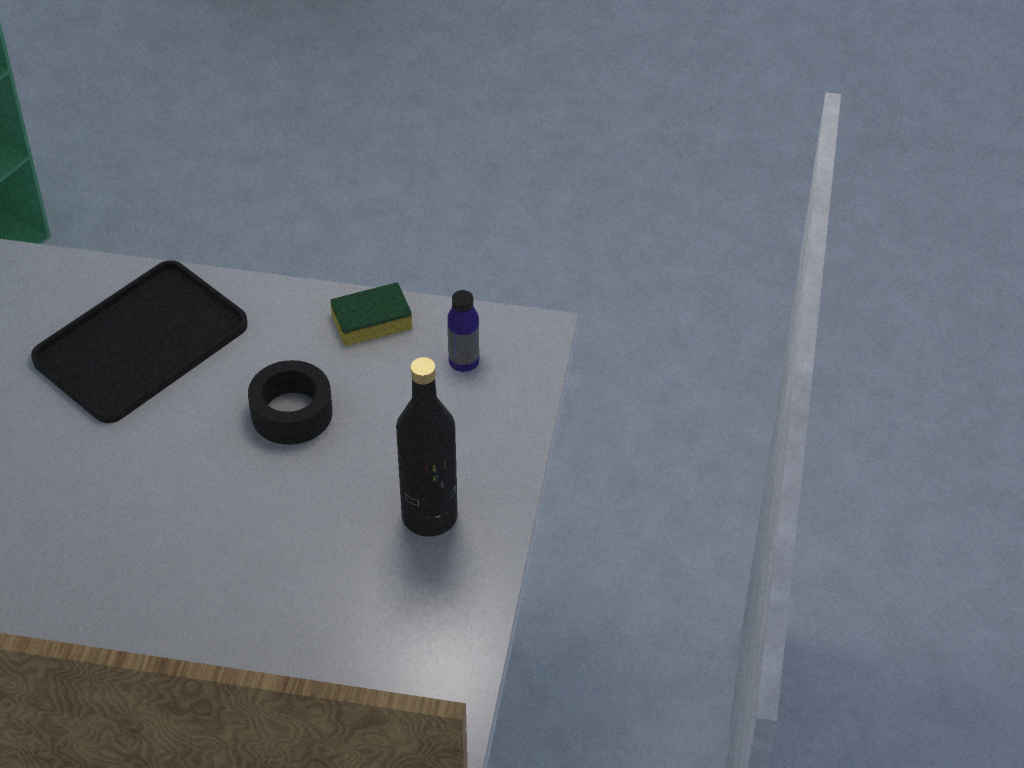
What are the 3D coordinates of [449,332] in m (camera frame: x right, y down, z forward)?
(-0.088, -0.073, 2.862)

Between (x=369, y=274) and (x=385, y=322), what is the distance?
117.7 centimetres

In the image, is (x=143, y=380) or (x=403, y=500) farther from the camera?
(x=143, y=380)

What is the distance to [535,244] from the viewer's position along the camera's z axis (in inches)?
163.55

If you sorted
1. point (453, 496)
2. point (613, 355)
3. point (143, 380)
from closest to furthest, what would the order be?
point (453, 496) → point (143, 380) → point (613, 355)

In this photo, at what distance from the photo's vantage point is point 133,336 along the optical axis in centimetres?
294.8

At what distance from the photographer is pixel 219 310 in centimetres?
298.3

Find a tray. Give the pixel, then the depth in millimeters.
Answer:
(139,341), 2942 millimeters

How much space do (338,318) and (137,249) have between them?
132.9 centimetres

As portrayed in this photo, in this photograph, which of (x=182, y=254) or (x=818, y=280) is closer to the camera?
(x=818, y=280)

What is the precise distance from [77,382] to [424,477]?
0.588m

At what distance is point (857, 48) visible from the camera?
179.92 inches

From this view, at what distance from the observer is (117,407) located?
2.859 m

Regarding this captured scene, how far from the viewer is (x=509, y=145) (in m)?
4.352

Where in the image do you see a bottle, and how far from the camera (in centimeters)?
(463, 332), 284.6 centimeters

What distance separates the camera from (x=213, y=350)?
292.5 centimetres

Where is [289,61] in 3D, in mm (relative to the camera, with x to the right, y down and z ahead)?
(-499, -723, 4534)

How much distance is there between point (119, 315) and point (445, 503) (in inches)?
24.85

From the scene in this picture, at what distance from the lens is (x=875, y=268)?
4112 millimetres
